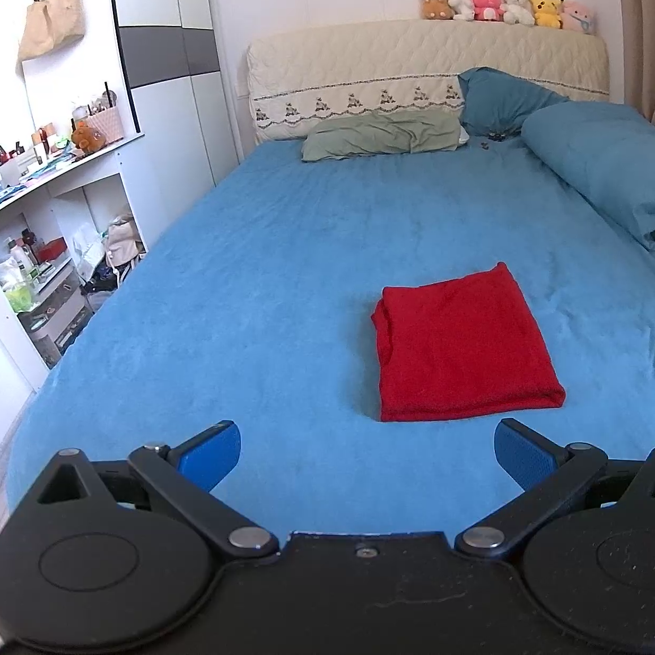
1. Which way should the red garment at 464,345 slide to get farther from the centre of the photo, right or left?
right
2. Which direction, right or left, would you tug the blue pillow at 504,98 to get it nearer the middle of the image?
left
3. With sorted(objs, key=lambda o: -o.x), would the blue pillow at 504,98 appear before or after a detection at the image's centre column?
before
